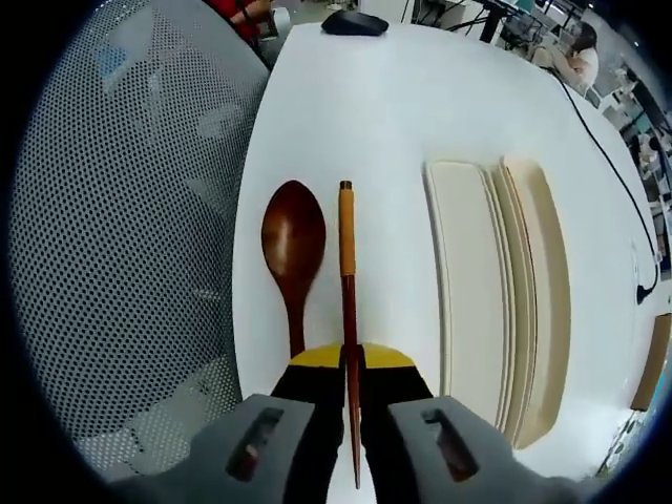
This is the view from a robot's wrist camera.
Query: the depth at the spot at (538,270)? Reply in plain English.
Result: Judging by eye, the spot at (538,270) is 12 cm from the camera.
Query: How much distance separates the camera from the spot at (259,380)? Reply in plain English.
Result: The range from the camera to the spot at (259,380) is 12 cm.
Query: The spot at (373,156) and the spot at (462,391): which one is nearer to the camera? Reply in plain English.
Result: The spot at (373,156) and the spot at (462,391) differ in depth, and the closer of them is the spot at (462,391).
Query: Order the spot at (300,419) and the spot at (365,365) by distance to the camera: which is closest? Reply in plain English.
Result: The spot at (300,419) and the spot at (365,365) differ in depth, and the closer of them is the spot at (300,419).
